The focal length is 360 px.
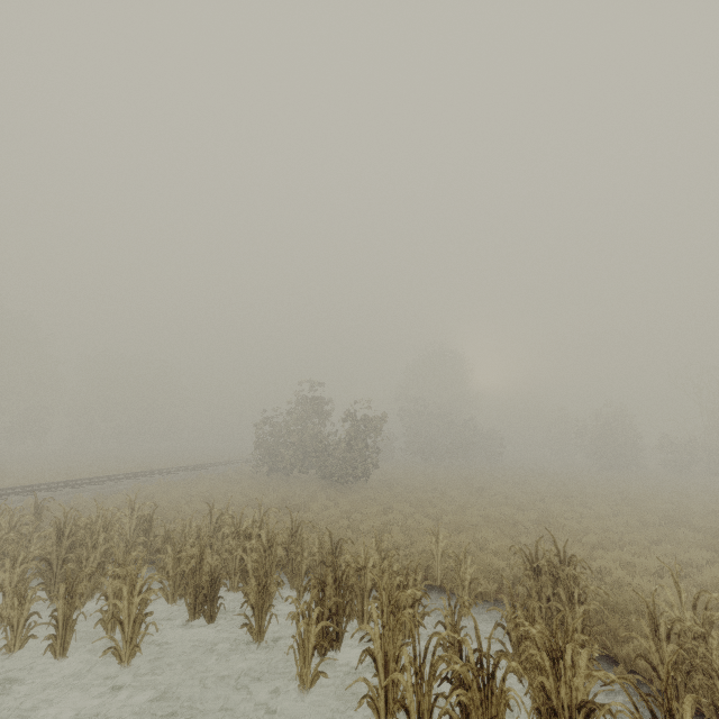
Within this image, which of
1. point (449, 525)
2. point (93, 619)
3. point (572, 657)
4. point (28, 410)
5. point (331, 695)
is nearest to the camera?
point (572, 657)

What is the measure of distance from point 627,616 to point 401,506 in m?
9.93

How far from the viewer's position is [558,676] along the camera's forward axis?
4.32 meters

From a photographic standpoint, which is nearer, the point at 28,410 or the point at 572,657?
the point at 572,657

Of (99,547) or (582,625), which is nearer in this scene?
(582,625)

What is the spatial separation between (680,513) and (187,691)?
1960cm

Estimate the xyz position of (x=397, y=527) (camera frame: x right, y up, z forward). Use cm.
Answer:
(135, -603, 1291)

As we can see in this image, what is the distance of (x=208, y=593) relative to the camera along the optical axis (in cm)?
720

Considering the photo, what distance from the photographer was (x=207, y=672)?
6090 millimetres

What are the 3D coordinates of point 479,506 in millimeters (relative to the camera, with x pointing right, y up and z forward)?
(5590, -6850, 16797)

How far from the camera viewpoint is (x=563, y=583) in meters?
6.38

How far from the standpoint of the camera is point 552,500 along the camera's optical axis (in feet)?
61.5

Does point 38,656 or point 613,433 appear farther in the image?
point 613,433

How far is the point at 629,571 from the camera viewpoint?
888cm

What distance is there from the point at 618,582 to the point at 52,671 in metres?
11.8

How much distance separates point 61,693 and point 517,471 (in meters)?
34.4

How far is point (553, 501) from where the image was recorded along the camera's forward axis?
17.6m

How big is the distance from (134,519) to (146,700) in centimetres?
584

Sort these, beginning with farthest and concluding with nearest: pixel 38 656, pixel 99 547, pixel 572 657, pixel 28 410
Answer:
pixel 28 410 → pixel 99 547 → pixel 38 656 → pixel 572 657
